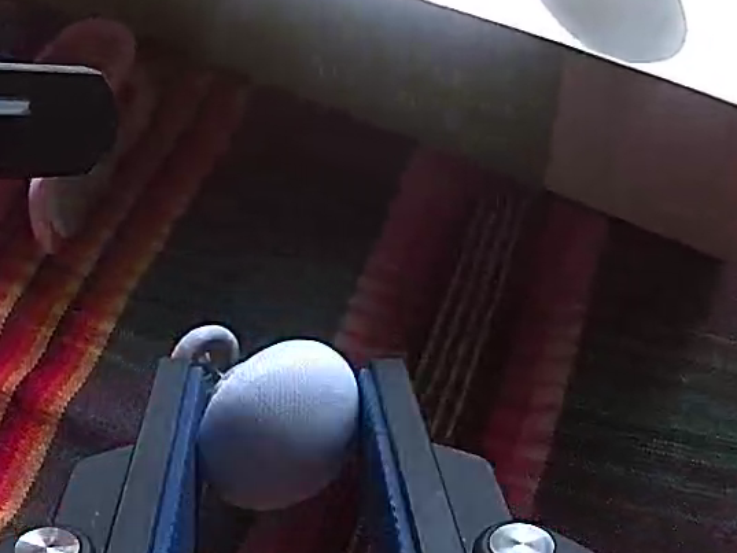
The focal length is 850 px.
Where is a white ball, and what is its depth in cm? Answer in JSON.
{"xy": [280, 419], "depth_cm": 10.6}
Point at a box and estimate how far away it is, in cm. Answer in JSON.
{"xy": [638, 85], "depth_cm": 11.7}
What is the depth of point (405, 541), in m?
0.08
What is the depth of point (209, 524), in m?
0.12
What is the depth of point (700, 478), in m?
0.11
